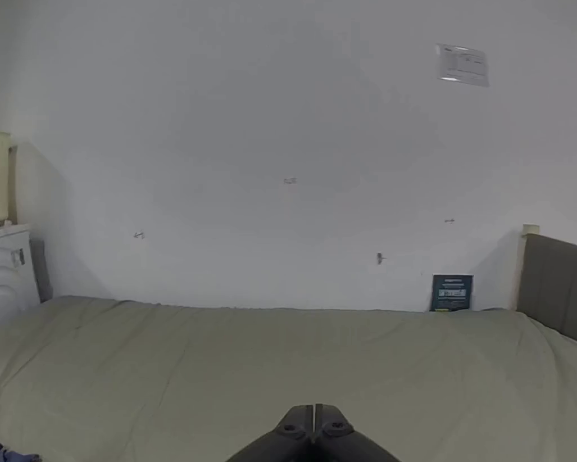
Q1. Can you see whether point [144, 248] or point [381, 31] is farther from the camera?
A1. point [144, 248]

Q2. Can you see whether point [217, 342] or point [188, 132] is farther from the camera?
A2. point [188, 132]

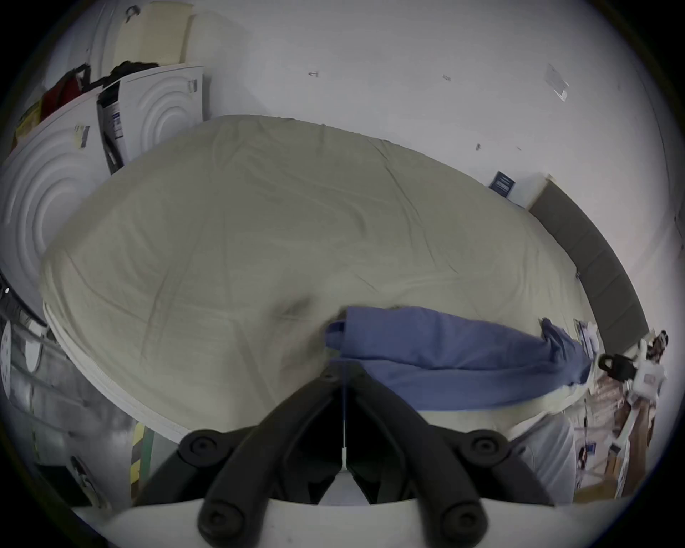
Q3. Can you see whether point [370, 294] or point [258, 376] is farther from the camera?
A3. point [370, 294]

Q4. Can you see whether point [382, 297] or point [315, 174] is farther from the camera?
A4. point [315, 174]

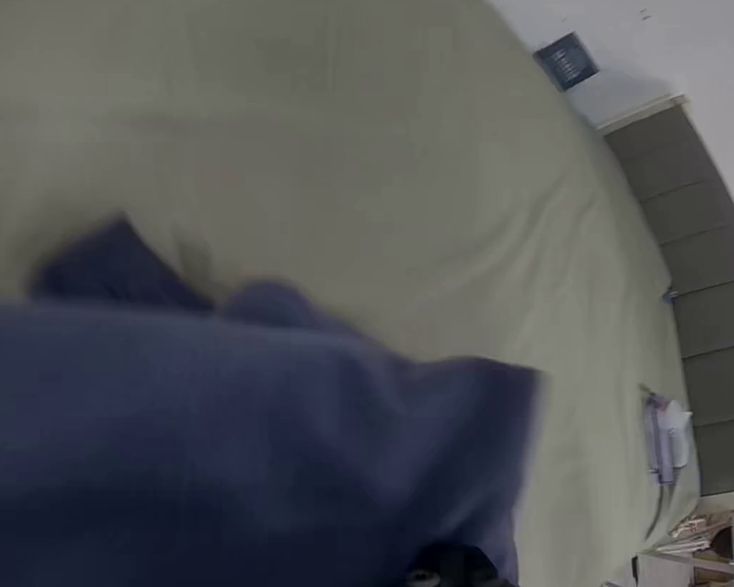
Q5. Can you see whether point [636, 234] or point [649, 355] is farther from the camera?
A5. point [636, 234]

Q6. Can you see whether point [675, 475] or point [697, 399] is farther from the camera?
A6. point [697, 399]

